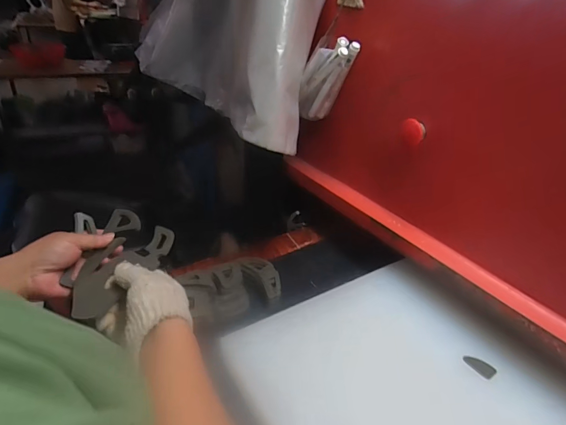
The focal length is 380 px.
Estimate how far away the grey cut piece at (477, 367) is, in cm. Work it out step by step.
Opposite edges: (464, 355), (493, 376)
Actual size ≈ 4.5 cm
Size in the image = √((493 - 464)² + (376 - 355)²) = 36 px
Distance = focal length · actual size / size in the image = 380 · 4.5 / 36 = 47.5 cm
